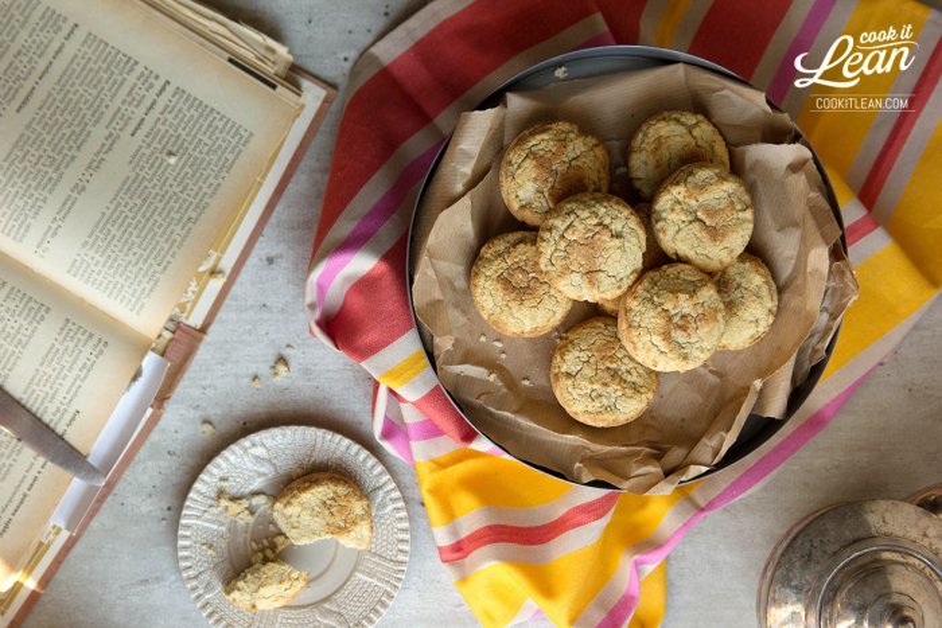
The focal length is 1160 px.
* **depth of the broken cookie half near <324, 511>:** 0.70m
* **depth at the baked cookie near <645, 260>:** 0.63m
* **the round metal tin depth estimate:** 0.63m
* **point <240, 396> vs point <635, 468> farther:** point <240, 396>
